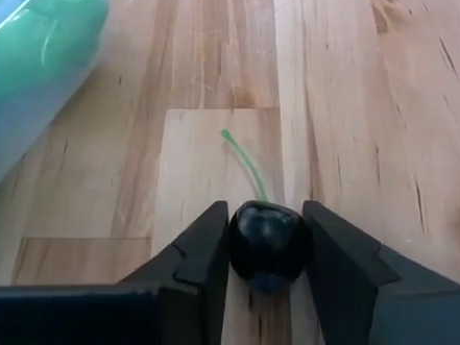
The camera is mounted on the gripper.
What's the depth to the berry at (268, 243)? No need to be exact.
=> I'd estimate 4 inches.
